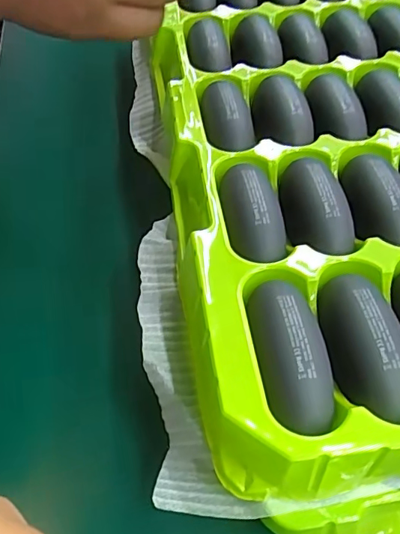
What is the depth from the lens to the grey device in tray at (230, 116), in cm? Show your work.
Opposite edges: (219, 80), (234, 152)
True size across the view ~ 3.8 cm
Size in pixels = sqrt((234 - 219)**2 + (152 - 80)**2) = 74 px
Focal length ~ 490 px
Distance = focal length * true size / size in pixels = 490 * 3.8 / 74 = 25.2 cm
